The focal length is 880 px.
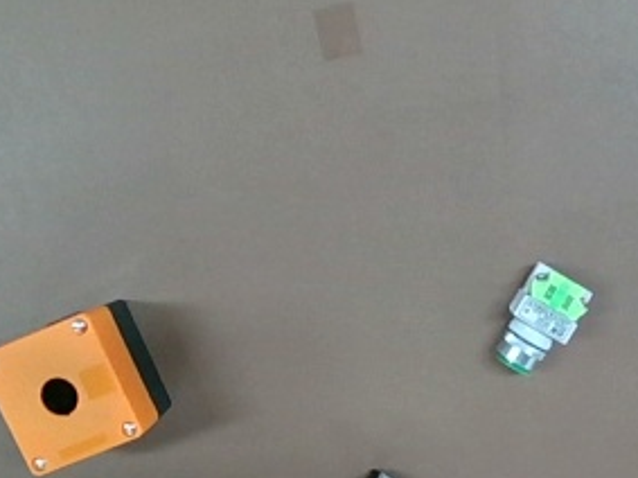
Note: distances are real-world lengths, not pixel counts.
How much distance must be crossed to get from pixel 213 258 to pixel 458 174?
0.521ft

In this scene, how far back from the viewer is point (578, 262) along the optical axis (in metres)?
0.526

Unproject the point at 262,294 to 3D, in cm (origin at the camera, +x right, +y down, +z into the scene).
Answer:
(-3.4, 3.5, 54.9)

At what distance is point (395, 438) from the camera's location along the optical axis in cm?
54.7

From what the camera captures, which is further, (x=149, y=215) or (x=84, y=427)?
(x=149, y=215)

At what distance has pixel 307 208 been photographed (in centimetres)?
54.2

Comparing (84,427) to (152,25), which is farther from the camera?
(152,25)

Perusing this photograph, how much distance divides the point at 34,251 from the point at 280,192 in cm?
15.8

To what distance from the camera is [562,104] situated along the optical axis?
52.1 centimetres

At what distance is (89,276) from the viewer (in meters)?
0.561

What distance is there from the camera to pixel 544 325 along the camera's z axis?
1.654 ft

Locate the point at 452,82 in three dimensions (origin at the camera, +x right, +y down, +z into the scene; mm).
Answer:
(80, -92, 527)

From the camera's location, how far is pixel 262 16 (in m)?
0.537

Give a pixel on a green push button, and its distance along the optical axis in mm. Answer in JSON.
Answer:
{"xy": [539, 316], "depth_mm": 504}

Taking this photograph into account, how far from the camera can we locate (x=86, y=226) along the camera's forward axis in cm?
55.8

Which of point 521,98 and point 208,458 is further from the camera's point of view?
point 208,458

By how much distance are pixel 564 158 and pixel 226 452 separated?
0.920 ft

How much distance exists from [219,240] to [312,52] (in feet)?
0.409
